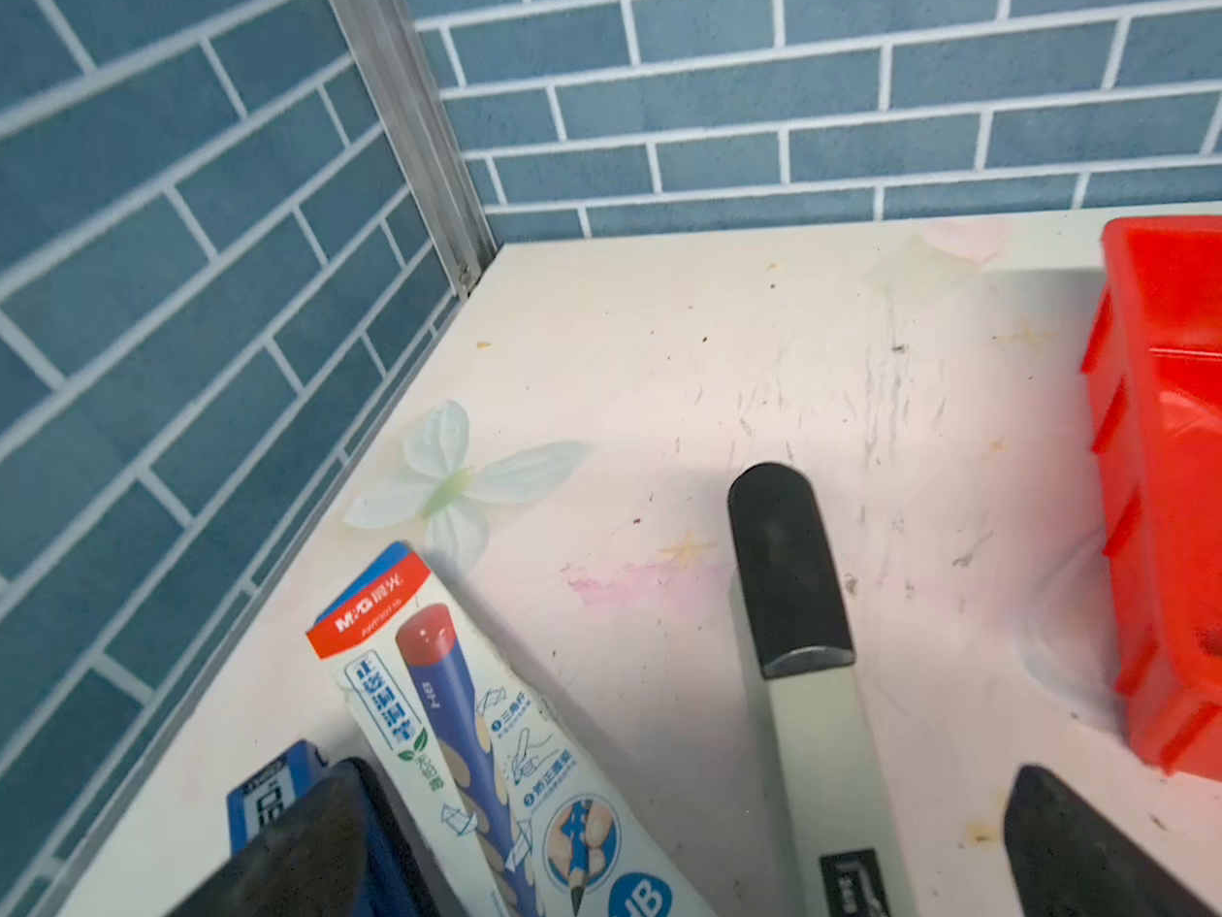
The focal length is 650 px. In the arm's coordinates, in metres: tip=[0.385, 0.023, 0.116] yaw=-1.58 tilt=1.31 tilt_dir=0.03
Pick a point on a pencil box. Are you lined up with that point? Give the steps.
Pencil box: pixel (477, 753)
Going straight down, the gripper lands: below the picture
Offset right in the picture ≈ -0.078 m
Offset up in the picture ≈ 0.048 m
Picture right, in the arm's axes = (cos(yaw), sin(yaw)) = (cos(-1.58), sin(-1.58)) = (-0.009, -1.000)
Picture up, in the arm's axes = (-sin(yaw), cos(yaw)) = (1.000, -0.009)
Move = offset right × picture right + offset up × picture up = -0.078 × (-0.009, -1.000) + 0.048 × (1.000, -0.009) = (0.049, 0.078) m
Goal = tip + move = (0.385, 0.023) + (0.049, 0.078) = (0.434, 0.101) m
Distance to move = √(0.049² + 0.078²) = 0.092 m
Lined up (within 0.02 m)? 0.092 ≥ 0.02, so no
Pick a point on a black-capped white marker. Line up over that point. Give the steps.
Black-capped white marker: pixel (787, 572)
Going straight down, the gripper lands: below the picture
Offset right in the picture ≈ 0.023 m
Offset up in the picture ≈ 0.069 m
Picture right, in the arm's axes = (cos(yaw), sin(yaw)) = (cos(-1.58), sin(-1.58)) = (-0.009, -1.000)
Picture up, in the arm's axes = (-sin(yaw), cos(yaw)) = (1.000, -0.009)
Move = offset right × picture right + offset up × picture up = 0.023 × (-0.009, -1.000) + 0.069 × (1.000, -0.009) = (0.069, -0.024) m
Goal = tip + move = (0.385, 0.023) + (0.069, -0.024) = (0.454, -0.001) m
Distance to move = √(0.069² + (-0.024)²) = 0.073 m
Lined up to begin with (within 0.02 m)? 0.073 ≥ 0.02, so no
